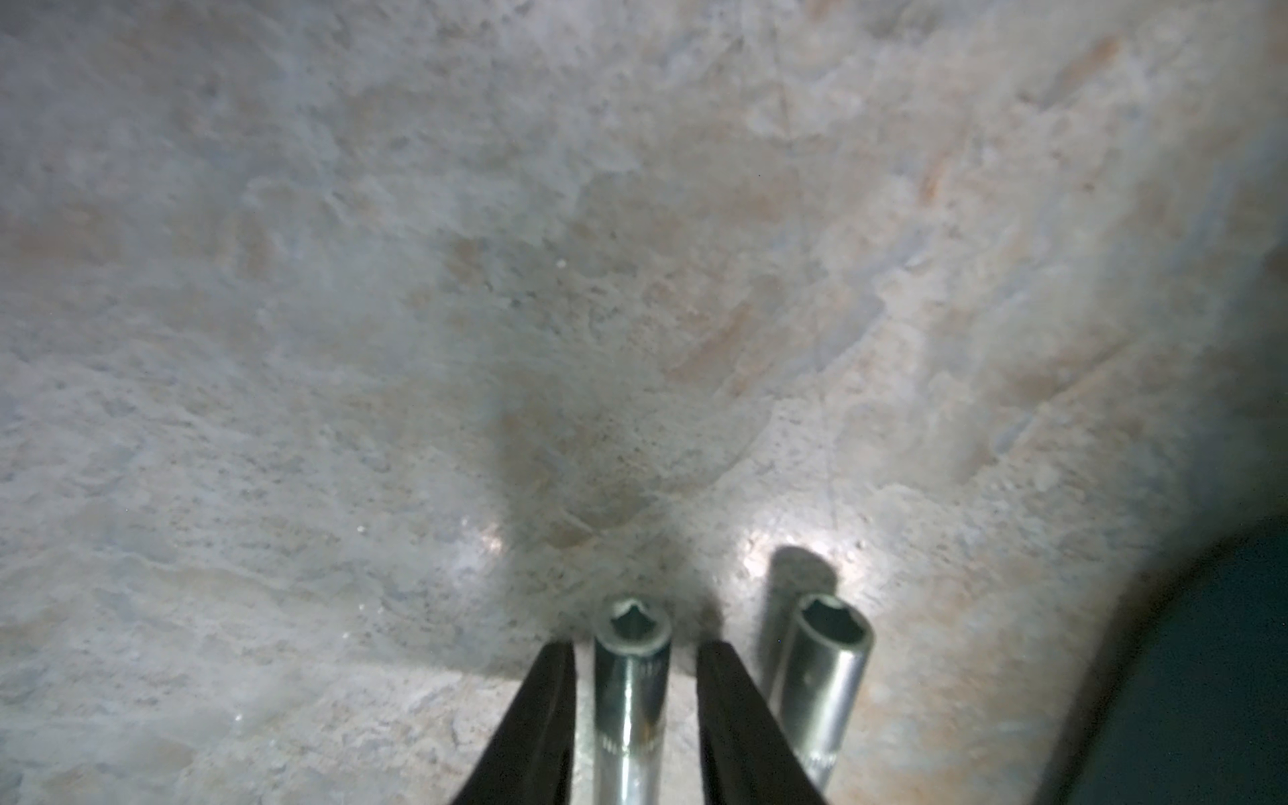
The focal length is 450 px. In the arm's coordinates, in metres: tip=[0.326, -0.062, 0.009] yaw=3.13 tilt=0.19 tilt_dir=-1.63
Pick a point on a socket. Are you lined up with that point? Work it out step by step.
Socket: pixel (631, 703)
Spot straight below the gripper: (637, 664)
Offset right in the picture ~ -0.001 m
Offset up in the picture ~ 0.003 m
Picture right, in the arm's axes = (cos(yaw), sin(yaw)) = (cos(3.13), sin(3.13)) = (-1.000, 0.012)
Picture up, in the arm's axes = (-sin(yaw), cos(yaw)) = (-0.012, -1.000)
Move = offset right * picture right + offset up * picture up = -0.001 * (-1.000, 0.012) + 0.003 * (-0.012, -1.000) = (0.001, -0.003) m
Goal = tip + move = (0.326, -0.062) + (0.001, -0.003) = (0.327, -0.065) m
Length of the move = sqrt(0.001**2 + (-0.003)**2) = 0.003 m
Lined up (within 0.02 m)? 0.003 < 0.02, so yes
